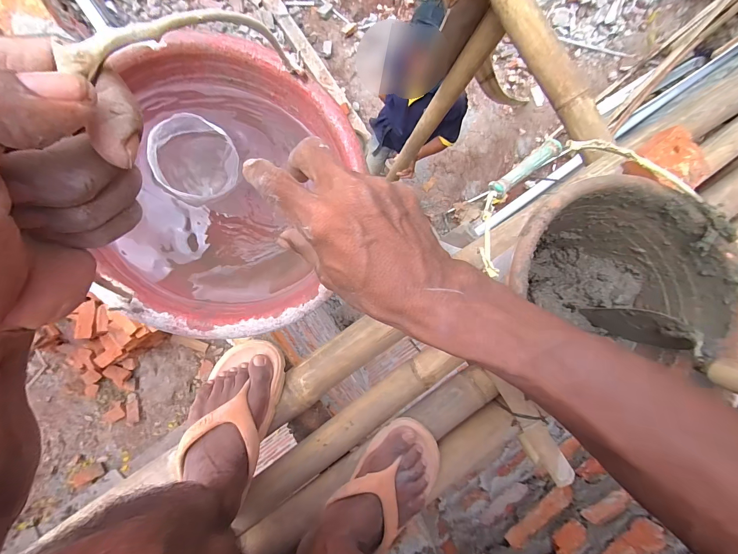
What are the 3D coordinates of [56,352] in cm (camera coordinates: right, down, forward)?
(-200.3, 48.2, 208.3)

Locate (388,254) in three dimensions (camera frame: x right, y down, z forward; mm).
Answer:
(11, -13, 188)

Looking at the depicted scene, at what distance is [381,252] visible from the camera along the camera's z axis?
187 mm

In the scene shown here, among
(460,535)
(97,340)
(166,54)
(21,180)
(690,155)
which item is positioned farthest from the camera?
(97,340)

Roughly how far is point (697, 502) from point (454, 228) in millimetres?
2706

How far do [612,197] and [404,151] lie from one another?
1.06 meters

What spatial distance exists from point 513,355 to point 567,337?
0.111 ft

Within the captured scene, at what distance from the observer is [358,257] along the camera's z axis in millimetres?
186

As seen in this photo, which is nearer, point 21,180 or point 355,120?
point 21,180

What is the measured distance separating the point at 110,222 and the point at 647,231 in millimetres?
507

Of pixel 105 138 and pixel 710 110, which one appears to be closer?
pixel 105 138

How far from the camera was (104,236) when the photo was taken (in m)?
0.15

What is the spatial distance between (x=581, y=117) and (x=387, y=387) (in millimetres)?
589

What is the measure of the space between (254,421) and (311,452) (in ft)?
0.38

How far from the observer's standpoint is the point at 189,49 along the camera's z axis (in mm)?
268

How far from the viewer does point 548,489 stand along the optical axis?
0.61 metres

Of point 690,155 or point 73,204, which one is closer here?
point 73,204

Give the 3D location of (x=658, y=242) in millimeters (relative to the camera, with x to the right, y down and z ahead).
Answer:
(344, -41, 386)

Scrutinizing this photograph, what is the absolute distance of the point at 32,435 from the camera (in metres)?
0.23

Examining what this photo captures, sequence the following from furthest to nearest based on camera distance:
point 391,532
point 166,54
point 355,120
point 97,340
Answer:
1. point 355,120
2. point 97,340
3. point 391,532
4. point 166,54

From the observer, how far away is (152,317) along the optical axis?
0.25 meters

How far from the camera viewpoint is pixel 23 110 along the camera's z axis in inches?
3.55

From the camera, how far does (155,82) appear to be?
27.8cm
